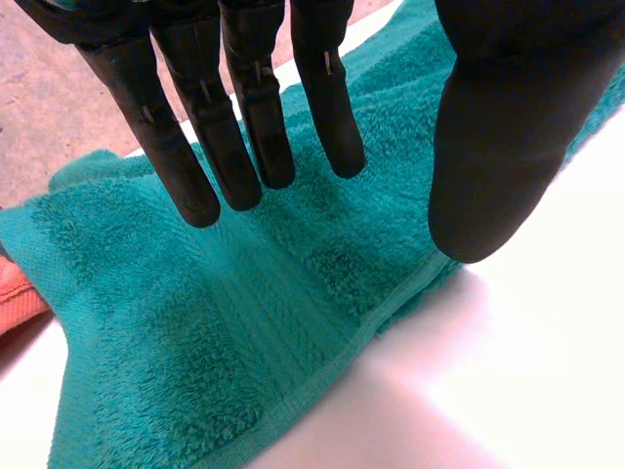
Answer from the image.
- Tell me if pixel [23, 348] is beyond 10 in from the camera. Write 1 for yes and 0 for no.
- 0
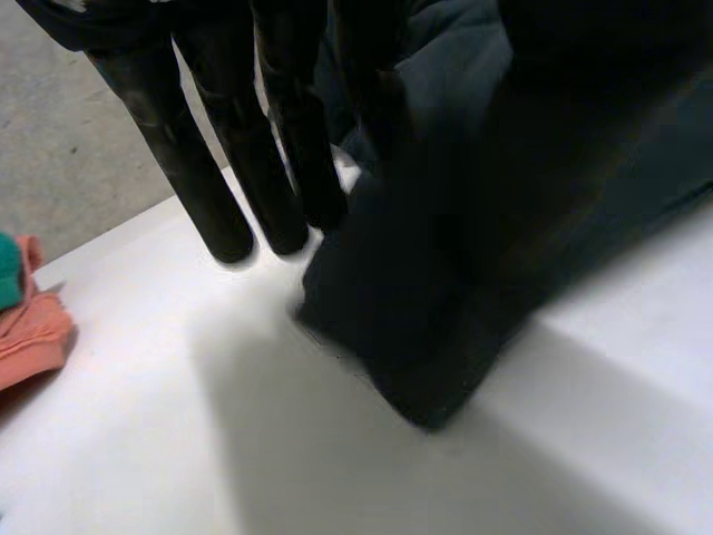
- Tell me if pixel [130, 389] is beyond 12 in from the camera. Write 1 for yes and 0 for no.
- 0
